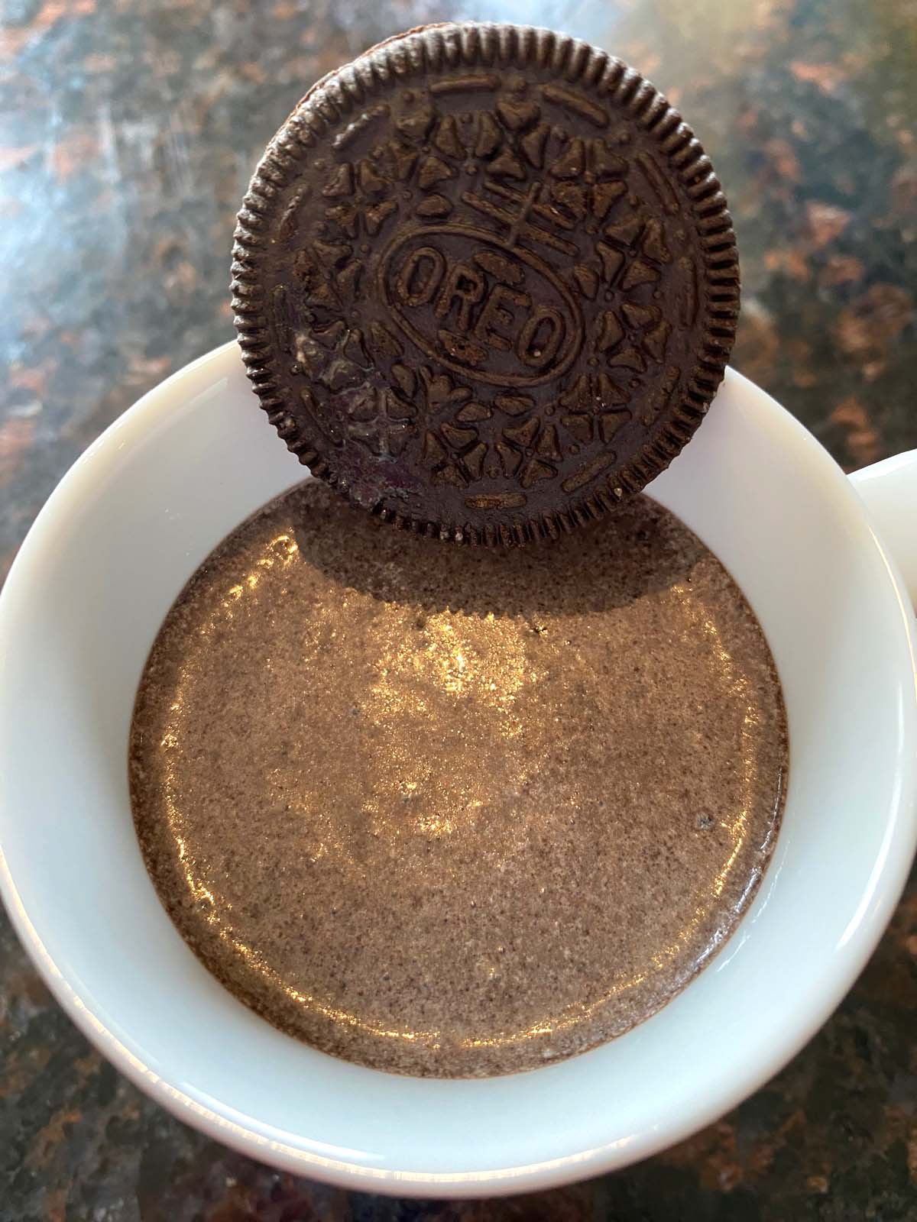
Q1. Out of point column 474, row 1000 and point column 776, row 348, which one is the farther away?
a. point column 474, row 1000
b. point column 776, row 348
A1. b

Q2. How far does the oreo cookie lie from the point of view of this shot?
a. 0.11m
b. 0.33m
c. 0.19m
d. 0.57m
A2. a

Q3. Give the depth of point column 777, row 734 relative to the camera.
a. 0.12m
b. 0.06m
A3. a

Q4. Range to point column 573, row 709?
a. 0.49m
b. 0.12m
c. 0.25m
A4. b

